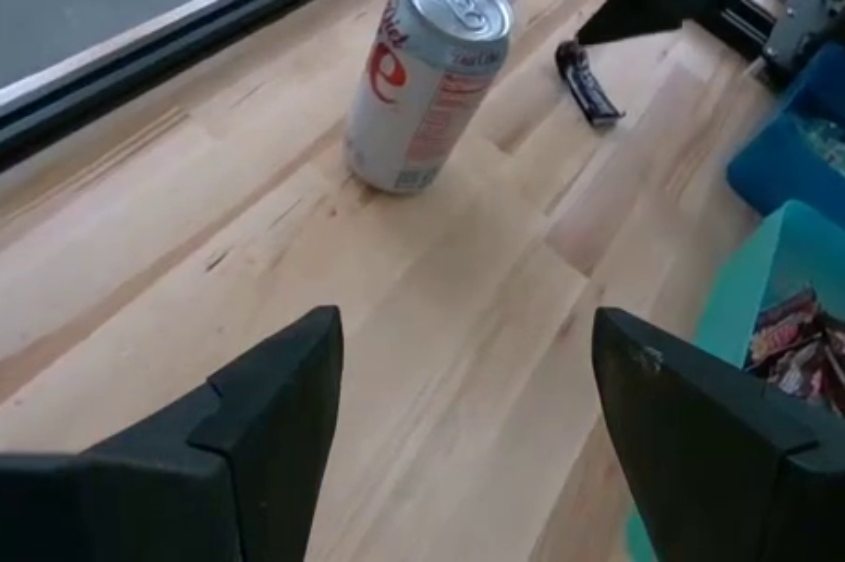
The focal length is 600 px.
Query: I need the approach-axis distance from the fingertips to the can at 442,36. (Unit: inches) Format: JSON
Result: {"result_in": 7.6}
